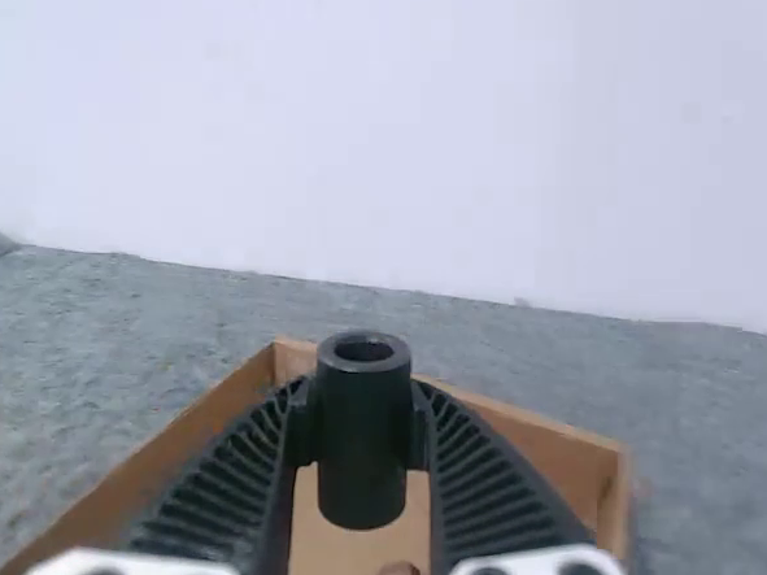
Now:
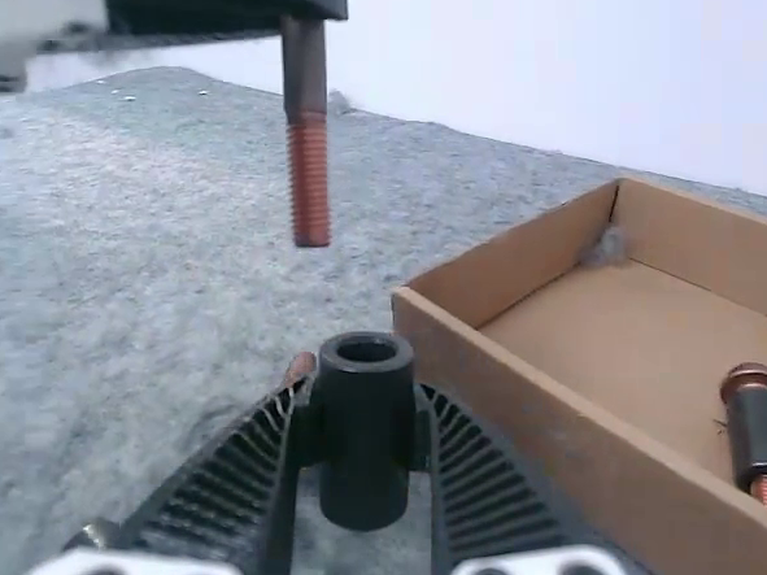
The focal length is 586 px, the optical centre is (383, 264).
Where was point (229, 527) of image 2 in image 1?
on the gripper
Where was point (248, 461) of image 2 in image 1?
on the gripper
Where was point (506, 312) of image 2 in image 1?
hidden
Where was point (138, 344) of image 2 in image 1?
out of view
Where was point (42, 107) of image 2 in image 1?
out of view
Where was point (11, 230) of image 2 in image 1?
out of view
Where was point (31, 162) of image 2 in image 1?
out of view
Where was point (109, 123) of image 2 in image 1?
out of view
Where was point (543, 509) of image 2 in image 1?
on the gripper
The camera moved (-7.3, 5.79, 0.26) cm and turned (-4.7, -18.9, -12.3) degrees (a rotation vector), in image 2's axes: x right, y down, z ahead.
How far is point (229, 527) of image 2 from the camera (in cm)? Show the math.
Match in image 1: it moves with the camera, so can't triangulate
Estimated depth ~ 8.2 cm
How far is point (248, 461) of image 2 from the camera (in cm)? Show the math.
Match in image 1: it moves with the camera, so can't triangulate
Estimated depth ~ 9.6 cm
